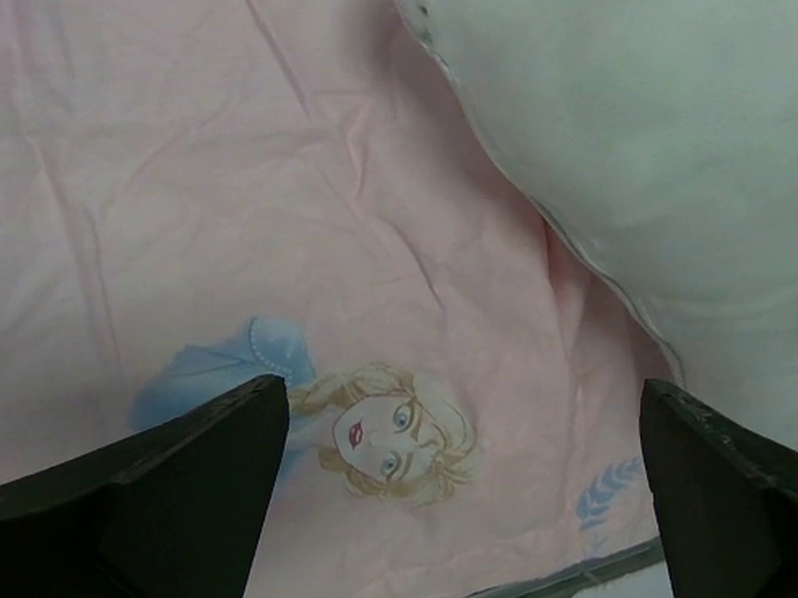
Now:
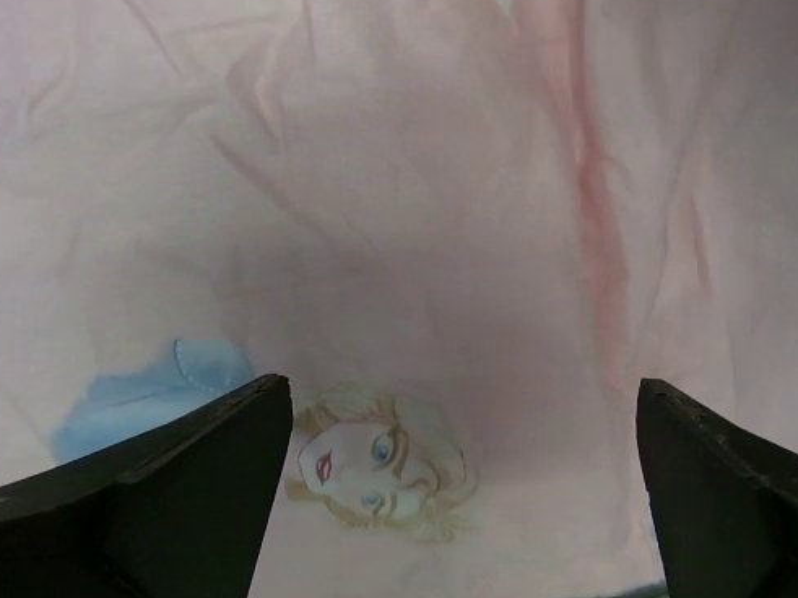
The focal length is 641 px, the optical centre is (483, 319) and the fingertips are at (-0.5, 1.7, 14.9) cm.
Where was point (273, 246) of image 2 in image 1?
[342, 247]
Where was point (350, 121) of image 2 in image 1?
[410, 162]
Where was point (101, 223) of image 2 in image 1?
[222, 218]
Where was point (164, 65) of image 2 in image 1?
[299, 110]
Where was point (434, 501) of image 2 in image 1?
[442, 457]
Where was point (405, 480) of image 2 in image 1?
[420, 441]
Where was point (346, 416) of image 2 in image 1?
[373, 392]
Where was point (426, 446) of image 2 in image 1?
[436, 414]
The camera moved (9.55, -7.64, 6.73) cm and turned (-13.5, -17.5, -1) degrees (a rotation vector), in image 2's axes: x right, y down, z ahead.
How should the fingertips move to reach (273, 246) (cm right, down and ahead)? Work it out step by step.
Match in image 1: (342, 247)
Lens distortion: small
Without the rotation = (342, 247) rotated by (13.5, 17.5, 1) degrees = (541, 88)
Parallax in x = 541 − 273 = 268 px
Pixels from centre = 541 − 483 = 58 px
Depth = (focal length × move right − pixels from centre × move ahead) ÷ parallax = (641 × 9.55 − 58 × 6.73) ÷ 268 = (6121.55 − 390.34) ÷ 268 = 5731.21 ÷ 268 = 21.4 cm
Right of the camera = (x − centre x) × depth ÷ focal length = (273 − 483) × 21.4 ÷ 641 = -7.0 cm
Down from the camera = (y − centre y) × depth ÷ focal length = (246 − 319) × 21.4 ÷ 641 = -2.4 cm
Offset = (right, down, depth) − fingertips = (-7.0, -2.4, 21.4) − (-0.5, 1.7, 14.9) = (-6.5, -4.1, 6.5) cm
Between the fingers? no
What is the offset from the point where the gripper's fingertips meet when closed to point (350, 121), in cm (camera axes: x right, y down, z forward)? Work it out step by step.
Match in image 1: (410, 162)
Lens distortion: small
Without the rotation = (410, 162) rotated by (13.5, 17.5, 1) degrees = (616, -15)
Parallax in x = 616 − 350 = 266 px
Pixels from centre = 616 − 483 = 133 px
Depth = (focal length × move right − pixels from centre × move ahead) ÷ parallax = (641 × 9.55 − 133 × 6.73) ÷ 266 = (6121.55 − 895.09) ÷ 266 = 5226.46 ÷ 266 = 19.6 cm
Right of the camera = (x − centre x) × depth ÷ focal length = (350 − 483) × 19.6 ÷ 641 = -4.1 cm
Down from the camera = (y − centre y) × depth ÷ focal length = (121 − 319) × 19.6 ÷ 641 = -6.1 cm
Offset = (right, down, depth) − fingertips = (-4.1, -6.1, 19.6) − (-0.5, 1.7, 14.9) = (-3.6, -7.8, 4.7) cm
Between the fingers? no
